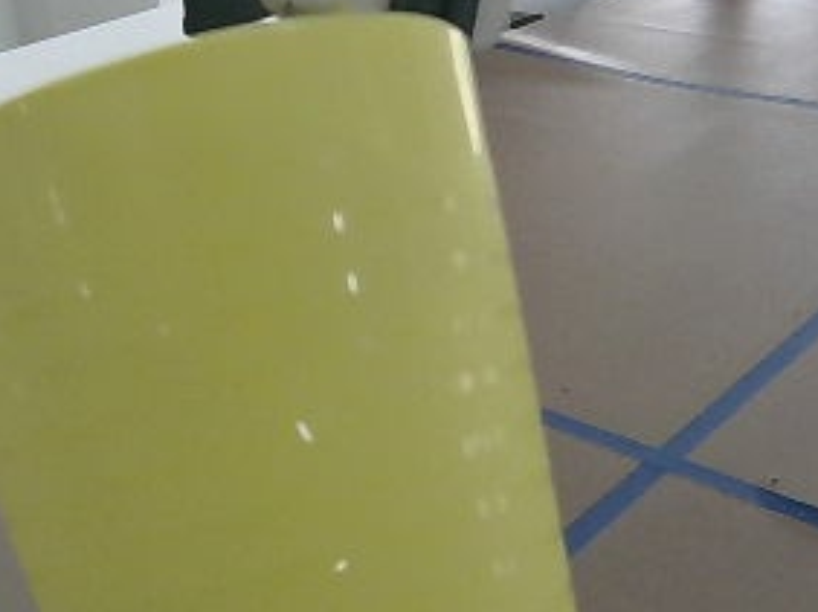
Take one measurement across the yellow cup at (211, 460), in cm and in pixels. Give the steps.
Real size ≈ 6.4 cm
Edges: (9, 528), (527, 356)
Size in pixels = √((527 − 9)² + (528 − 356)²) = 546 px
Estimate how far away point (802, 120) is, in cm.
81.4
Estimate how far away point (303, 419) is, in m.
0.144
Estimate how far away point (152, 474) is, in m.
0.141
